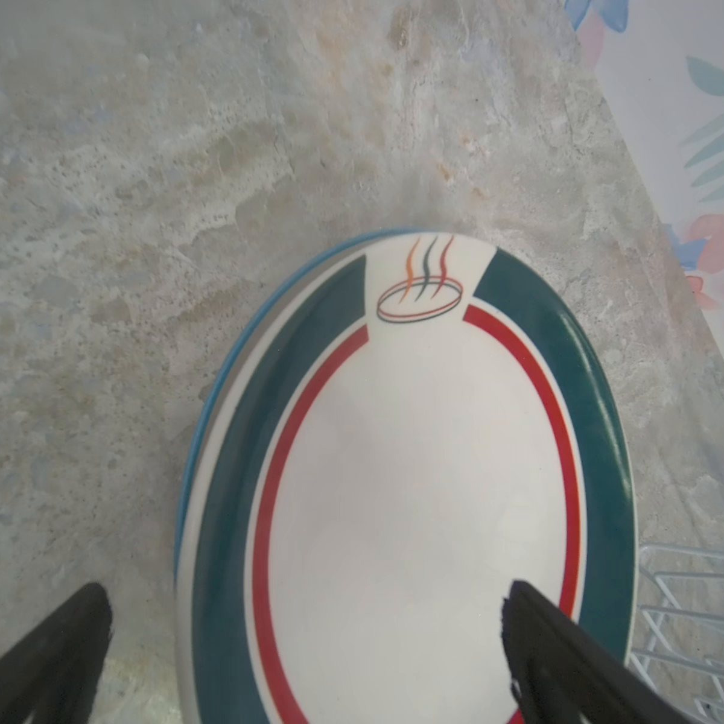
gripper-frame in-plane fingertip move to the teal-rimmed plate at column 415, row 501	right by 4.5 cm and down by 2.8 cm
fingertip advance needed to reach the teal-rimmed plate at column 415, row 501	6.1 cm
